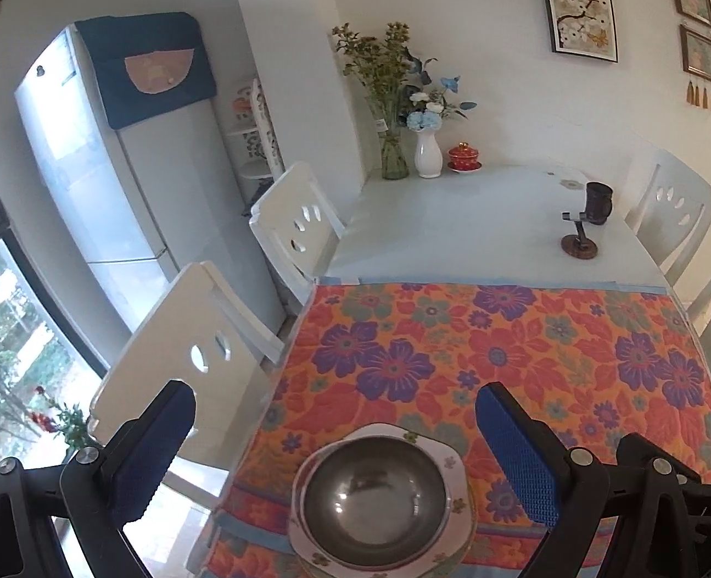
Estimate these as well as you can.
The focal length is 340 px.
Input: If I'm looking through this camera, how far away is the dark cup seen at (598, 203)?
A. 17.7 inches
B. 25.9 inches
C. 12.1 inches
D. 37.9 inches
Output: B
Input: i need the depth for the white vase seen at (427, 153)
A. 7.5 inches
B. 13.1 inches
C. 39.3 inches
D. 22.6 inches
Output: C
Input: What depth does the camera see the small stand seen at (580, 238) at?
A. 12.9 inches
B. 87.3 inches
C. 46.1 inches
D. 24.4 inches
Output: D
Input: Farther one, the red lidded cup seen at (465, 156) or the round steel bowl seen at (373, 501)?
A. the red lidded cup
B. the round steel bowl
Output: A
